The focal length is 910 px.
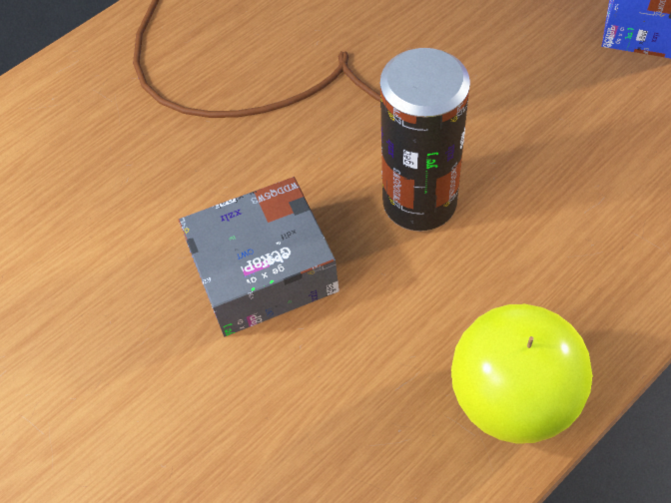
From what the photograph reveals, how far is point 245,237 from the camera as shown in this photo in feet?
1.929

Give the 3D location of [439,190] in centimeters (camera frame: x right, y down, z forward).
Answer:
(6.8, -4.0, 59.0)

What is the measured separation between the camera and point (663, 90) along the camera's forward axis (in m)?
0.687

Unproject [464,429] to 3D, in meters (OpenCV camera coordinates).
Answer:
(0.080, 0.111, 0.559)

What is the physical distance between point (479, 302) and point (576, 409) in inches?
4.56

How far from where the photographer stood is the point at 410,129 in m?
0.535

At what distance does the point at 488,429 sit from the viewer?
20.45 inches

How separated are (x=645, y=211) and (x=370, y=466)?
267 millimetres

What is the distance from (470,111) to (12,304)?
0.358 m

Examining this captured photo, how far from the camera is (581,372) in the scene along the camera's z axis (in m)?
0.506

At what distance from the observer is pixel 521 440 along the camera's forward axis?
1.695ft

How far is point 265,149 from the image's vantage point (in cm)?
67.9

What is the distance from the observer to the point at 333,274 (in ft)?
1.938

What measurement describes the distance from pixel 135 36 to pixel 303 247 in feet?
0.908

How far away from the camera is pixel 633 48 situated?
27.72 inches

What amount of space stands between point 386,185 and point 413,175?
37 mm

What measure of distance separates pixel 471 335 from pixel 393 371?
3.03 inches

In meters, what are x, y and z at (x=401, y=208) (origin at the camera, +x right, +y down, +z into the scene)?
(0.045, -0.029, 0.611)
